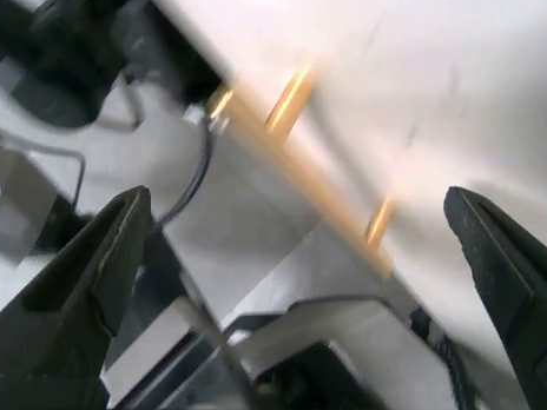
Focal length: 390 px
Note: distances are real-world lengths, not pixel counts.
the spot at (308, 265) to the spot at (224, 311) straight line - 25.7 centimetres
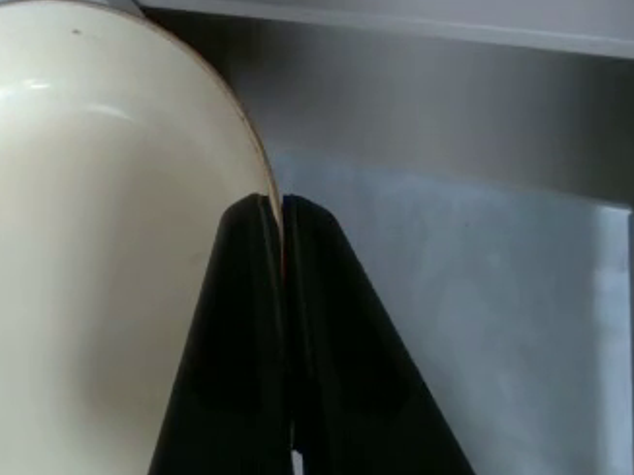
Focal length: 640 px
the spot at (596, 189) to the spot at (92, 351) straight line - 53.7 centimetres
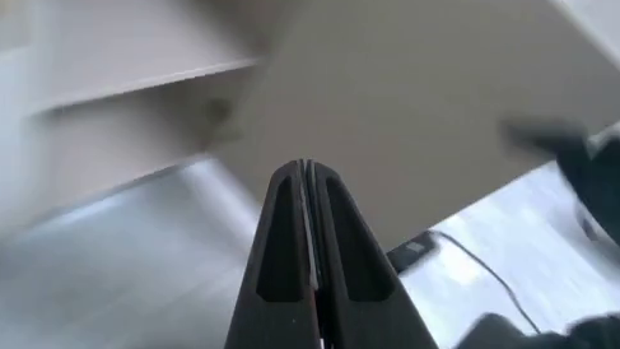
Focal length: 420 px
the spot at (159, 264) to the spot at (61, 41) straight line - 50.0 centimetres
